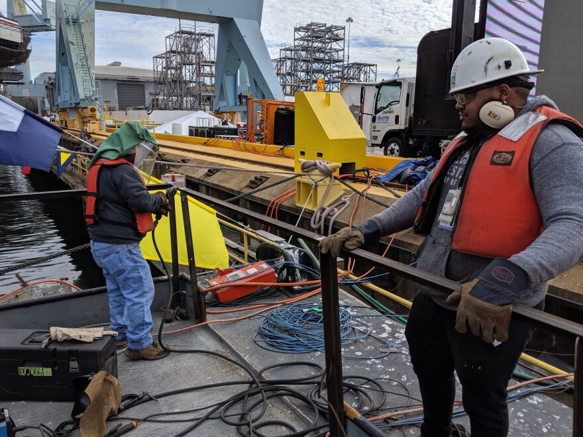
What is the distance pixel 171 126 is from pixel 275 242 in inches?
1022

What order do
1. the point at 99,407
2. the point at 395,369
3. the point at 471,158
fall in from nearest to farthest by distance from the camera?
the point at 471,158 < the point at 99,407 < the point at 395,369

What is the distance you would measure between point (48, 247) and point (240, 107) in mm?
19089

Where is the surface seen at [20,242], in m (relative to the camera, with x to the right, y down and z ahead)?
(-7.47, 0.67, 11.96)

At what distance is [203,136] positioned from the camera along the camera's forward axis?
975 inches

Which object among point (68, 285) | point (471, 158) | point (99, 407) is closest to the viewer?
point (471, 158)

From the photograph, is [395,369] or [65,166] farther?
[65,166]

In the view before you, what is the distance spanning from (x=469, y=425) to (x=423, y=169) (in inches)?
253

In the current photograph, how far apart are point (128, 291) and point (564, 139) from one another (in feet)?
9.22

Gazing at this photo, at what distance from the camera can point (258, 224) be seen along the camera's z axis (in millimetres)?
9562

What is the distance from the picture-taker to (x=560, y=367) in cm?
443

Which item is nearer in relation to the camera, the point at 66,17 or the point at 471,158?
the point at 471,158

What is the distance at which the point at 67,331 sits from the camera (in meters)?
2.59

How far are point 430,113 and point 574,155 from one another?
10.2 metres

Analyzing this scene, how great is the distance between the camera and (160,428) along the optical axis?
2.37 metres

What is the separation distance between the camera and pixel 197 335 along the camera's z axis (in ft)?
11.3

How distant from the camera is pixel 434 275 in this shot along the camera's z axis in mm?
1489

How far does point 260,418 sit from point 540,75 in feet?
27.6

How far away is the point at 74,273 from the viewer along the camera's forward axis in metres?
10.1

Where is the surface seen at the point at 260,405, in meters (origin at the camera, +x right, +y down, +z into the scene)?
(-0.18, 1.09, 2.53)

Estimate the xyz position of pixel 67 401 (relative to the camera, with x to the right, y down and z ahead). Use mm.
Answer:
(-1346, 1100, 2602)

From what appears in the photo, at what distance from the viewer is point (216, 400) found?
2607 mm

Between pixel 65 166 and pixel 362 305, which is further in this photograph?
pixel 65 166
